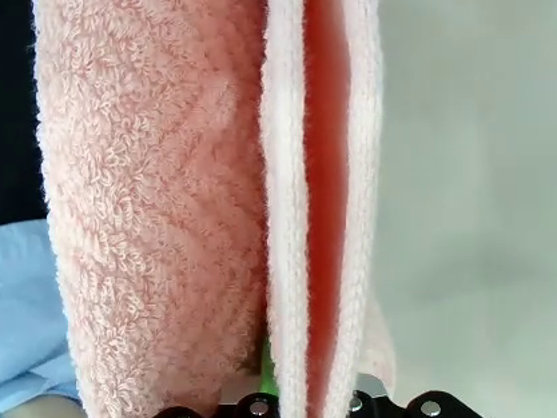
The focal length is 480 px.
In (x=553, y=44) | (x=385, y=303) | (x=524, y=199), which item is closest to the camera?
(x=553, y=44)

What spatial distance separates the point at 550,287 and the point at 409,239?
16.4 cm

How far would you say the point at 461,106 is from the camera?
44.0 cm

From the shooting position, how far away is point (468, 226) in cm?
46.4

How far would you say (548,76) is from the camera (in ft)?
1.329

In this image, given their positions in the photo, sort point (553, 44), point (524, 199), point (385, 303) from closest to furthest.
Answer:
point (553, 44) < point (524, 199) < point (385, 303)

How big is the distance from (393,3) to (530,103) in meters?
0.166

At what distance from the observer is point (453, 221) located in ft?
1.533

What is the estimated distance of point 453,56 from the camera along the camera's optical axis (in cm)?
43.0

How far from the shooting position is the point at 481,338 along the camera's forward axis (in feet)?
1.592

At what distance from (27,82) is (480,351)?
520 millimetres

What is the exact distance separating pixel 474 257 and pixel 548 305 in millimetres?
102

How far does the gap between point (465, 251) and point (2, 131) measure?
443 millimetres

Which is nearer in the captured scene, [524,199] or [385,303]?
[524,199]

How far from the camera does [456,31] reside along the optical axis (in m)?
0.423

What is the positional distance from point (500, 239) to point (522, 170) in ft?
0.245

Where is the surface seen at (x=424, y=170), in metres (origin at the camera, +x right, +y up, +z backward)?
(0.145, 0.039, -0.466)

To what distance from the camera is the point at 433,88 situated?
443 millimetres

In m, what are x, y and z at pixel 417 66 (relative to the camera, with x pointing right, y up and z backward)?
(0.134, 0.140, -0.443)

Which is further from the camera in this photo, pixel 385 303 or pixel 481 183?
pixel 385 303

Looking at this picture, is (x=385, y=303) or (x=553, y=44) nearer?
(x=553, y=44)

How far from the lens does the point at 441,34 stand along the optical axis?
1.406 feet

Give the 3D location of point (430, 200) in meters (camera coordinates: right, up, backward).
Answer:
(0.153, 0.008, -0.470)
